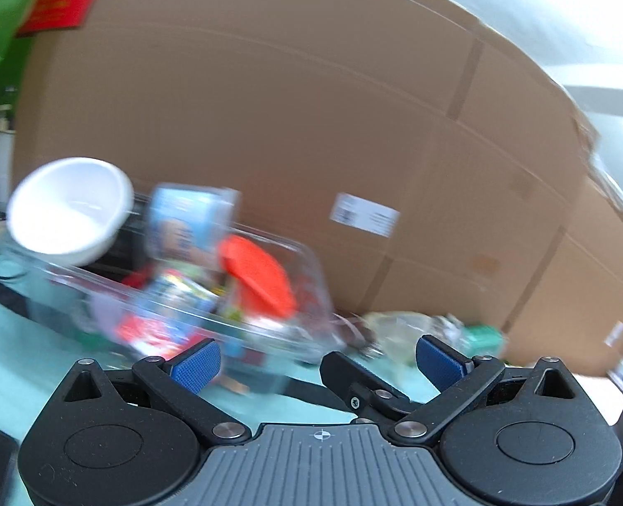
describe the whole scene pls A black gripper with blue pads on its fingers is at the bottom of the frame, facing a pale teal work surface. On the left there's a white bowl beside a clear container holding colourful packets and a red-orange item, with some clear and green items further right. A large brown sheet with white labels stands behind it all, and the image is somewhat blurry.
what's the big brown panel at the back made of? Cardboard
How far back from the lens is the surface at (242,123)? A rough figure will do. Around 0.35 m
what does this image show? A gripper's view of a light teal surface holding a clear plastic container of mixed items and a white bowl, in front of a large brown backdrop.
